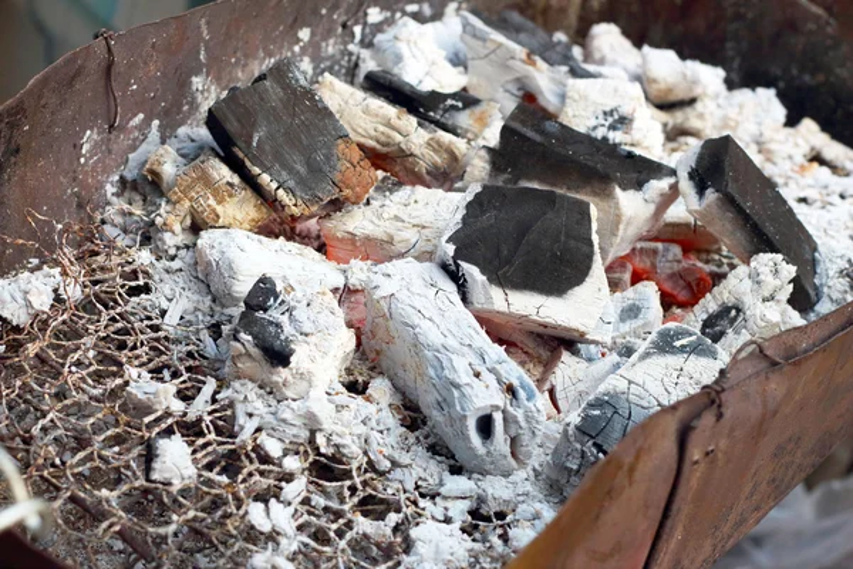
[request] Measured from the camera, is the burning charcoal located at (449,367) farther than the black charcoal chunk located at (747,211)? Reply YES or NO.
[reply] NO
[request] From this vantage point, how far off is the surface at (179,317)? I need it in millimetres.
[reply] Approx. 582 millimetres
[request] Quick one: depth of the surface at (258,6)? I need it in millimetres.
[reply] Approx. 694 millimetres
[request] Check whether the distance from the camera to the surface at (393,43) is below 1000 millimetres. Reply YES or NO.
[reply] YES
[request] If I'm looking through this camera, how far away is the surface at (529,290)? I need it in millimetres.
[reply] Approx. 583 millimetres
